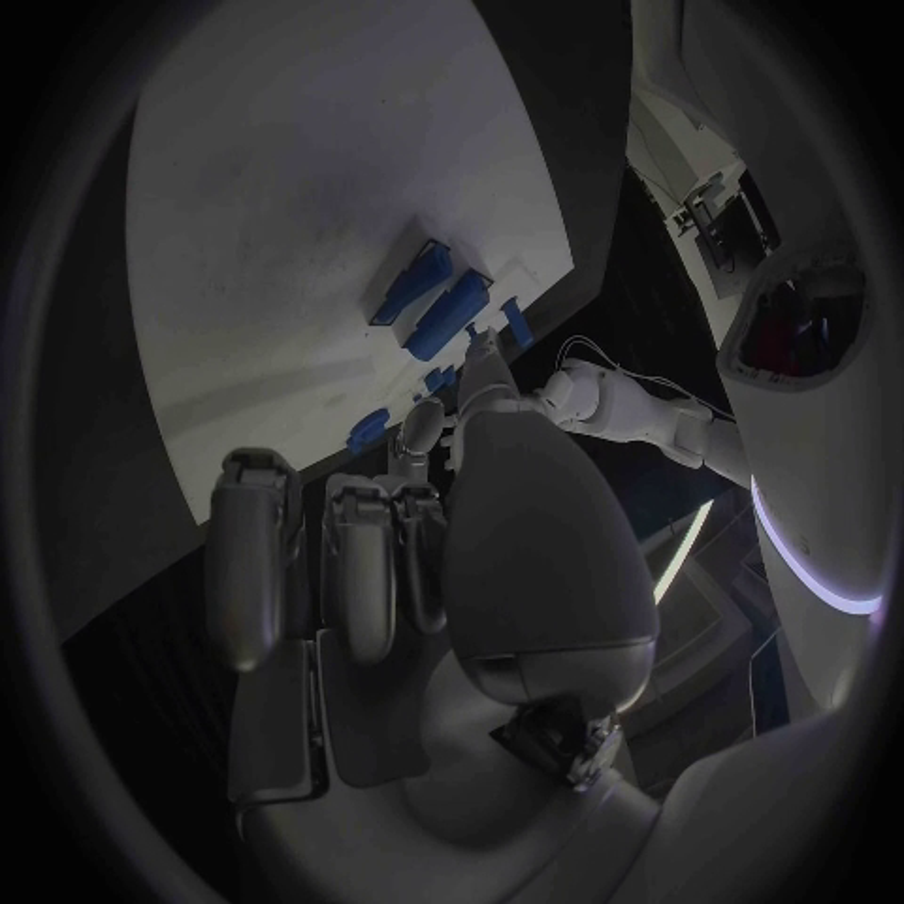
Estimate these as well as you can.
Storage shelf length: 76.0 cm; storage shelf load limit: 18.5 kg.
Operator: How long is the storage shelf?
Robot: 76.0 cm
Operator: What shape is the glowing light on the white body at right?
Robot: A curved strip
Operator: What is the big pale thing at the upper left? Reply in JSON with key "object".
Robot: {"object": "tabletop"}
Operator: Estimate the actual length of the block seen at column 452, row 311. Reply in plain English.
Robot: At its longest, the block seen at column 452, row 311 measures roughly 0.066 m.
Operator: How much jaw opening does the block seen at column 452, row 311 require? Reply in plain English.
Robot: Width-wise, the block seen at column 452, row 311 comes in at 0.022 m.
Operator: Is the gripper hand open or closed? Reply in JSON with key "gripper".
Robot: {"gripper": "open"}
